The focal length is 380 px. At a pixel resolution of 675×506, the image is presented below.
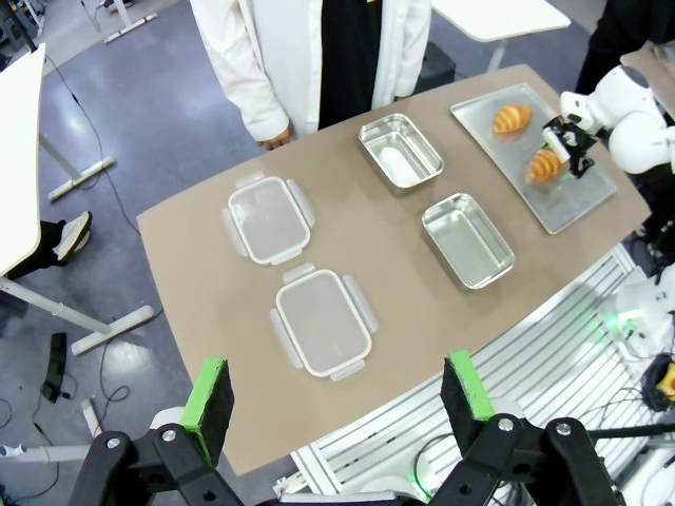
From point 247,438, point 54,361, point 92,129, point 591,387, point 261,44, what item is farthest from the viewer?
point 92,129

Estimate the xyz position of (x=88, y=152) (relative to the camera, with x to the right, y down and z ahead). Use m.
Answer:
(-1.567, -0.670, 1.985)

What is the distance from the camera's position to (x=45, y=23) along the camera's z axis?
2.82 meters

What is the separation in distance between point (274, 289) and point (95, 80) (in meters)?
2.69

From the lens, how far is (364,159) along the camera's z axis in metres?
0.84

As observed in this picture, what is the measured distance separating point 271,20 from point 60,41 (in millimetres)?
3630

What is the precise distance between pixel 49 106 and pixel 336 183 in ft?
9.21

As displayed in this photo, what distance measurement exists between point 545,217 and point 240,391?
2.462 ft

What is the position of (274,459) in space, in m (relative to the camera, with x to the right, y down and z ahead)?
(-0.112, 0.358, 0.615)

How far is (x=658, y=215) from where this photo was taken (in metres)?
1.70

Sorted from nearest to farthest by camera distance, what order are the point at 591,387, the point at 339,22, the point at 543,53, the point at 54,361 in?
1. the point at 339,22
2. the point at 591,387
3. the point at 54,361
4. the point at 543,53

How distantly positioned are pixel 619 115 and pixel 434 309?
54.6cm

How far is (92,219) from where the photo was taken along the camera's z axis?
1.81 metres

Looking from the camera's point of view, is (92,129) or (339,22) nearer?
(339,22)

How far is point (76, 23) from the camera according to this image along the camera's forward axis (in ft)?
8.89

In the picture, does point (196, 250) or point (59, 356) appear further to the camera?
point (59, 356)

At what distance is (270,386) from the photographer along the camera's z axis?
2.170 feet

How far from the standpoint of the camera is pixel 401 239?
76.8cm

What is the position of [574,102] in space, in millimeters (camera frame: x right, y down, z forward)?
(488, -322, 637)

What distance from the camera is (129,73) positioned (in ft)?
7.39

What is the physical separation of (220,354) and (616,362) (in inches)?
37.89

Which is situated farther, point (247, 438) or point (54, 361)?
point (54, 361)

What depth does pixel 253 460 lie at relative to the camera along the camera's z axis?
612 millimetres
